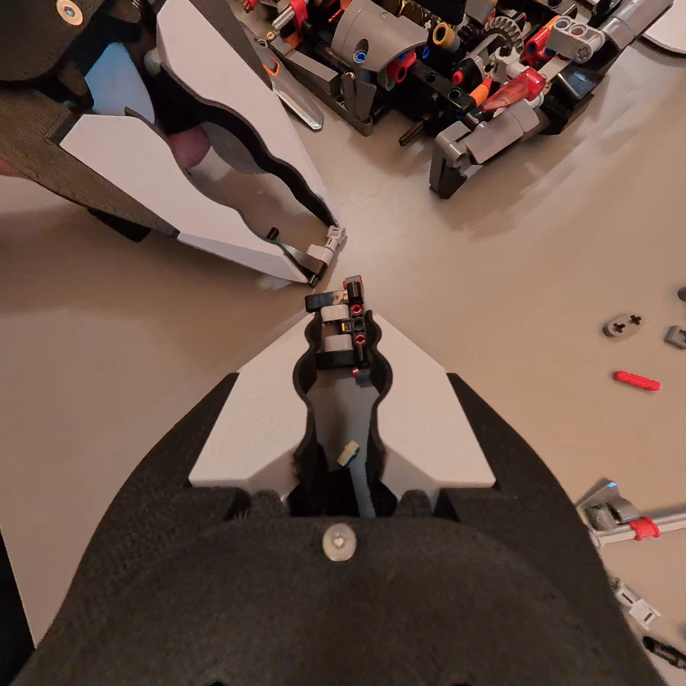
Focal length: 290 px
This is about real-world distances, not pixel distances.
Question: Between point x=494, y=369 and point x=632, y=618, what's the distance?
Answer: Close to 4.3 inches.

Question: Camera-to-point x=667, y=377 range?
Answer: 5.0 inches, roughly.

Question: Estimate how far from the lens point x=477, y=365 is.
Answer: 5.6 inches from the camera.

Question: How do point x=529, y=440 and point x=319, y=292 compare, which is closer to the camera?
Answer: I'd say point x=529, y=440.

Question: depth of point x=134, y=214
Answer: Approximately 4.2 inches.

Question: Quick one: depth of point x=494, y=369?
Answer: Point x=494, y=369 sits about 5.6 inches away.

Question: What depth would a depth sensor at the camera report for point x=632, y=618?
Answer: Estimated at 4.5 inches.

